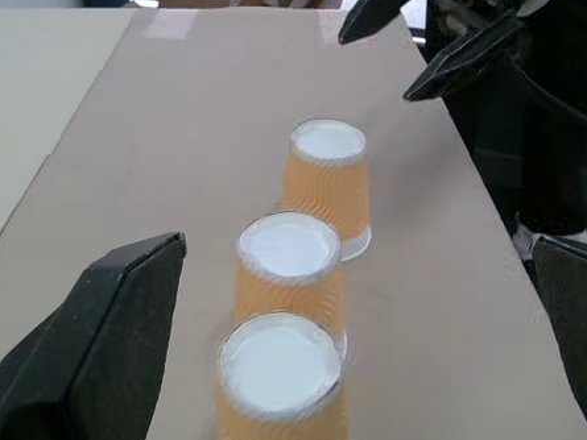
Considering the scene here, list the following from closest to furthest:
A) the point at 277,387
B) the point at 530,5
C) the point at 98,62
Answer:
the point at 277,387
the point at 530,5
the point at 98,62

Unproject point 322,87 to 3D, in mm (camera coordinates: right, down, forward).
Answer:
(32, -146, 572)

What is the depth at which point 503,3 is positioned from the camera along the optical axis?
0.279 metres

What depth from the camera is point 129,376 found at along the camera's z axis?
0.243 feet

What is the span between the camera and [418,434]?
0.267 metres

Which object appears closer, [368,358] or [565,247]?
[565,247]

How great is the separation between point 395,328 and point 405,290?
0.034 m

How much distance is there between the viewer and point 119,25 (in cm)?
71.1

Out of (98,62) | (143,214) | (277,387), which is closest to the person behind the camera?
(277,387)

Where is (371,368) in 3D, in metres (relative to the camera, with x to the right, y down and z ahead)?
(0.045, 0.086, 0.299)

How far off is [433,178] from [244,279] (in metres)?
0.245

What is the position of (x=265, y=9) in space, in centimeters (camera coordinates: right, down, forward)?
(-4.1, -30.9, 76.2)

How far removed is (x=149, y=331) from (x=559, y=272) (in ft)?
0.233

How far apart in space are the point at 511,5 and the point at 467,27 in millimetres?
33

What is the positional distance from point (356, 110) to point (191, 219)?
22.4 cm

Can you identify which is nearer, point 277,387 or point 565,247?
point 565,247

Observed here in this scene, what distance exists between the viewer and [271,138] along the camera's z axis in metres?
0.489

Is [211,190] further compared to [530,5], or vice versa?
[211,190]

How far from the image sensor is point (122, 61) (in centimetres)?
62.4

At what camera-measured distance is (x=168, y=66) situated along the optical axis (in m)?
0.612

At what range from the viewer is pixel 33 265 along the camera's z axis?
14.34 inches

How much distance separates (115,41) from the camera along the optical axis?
670mm

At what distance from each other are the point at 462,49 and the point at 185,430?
242mm
